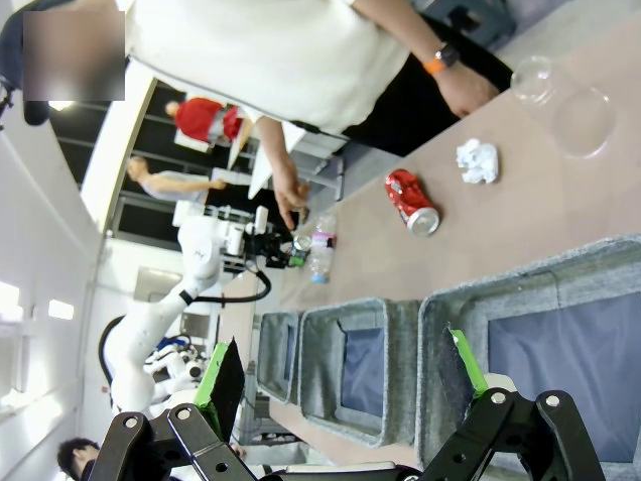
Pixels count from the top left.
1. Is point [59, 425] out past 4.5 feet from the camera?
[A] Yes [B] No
A
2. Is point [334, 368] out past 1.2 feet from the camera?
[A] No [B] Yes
B
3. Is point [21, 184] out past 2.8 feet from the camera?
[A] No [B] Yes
B
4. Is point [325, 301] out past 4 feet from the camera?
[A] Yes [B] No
B
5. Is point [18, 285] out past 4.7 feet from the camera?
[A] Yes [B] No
A
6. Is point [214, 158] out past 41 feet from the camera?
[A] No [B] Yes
A
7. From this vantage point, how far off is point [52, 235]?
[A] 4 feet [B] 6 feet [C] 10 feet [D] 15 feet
C
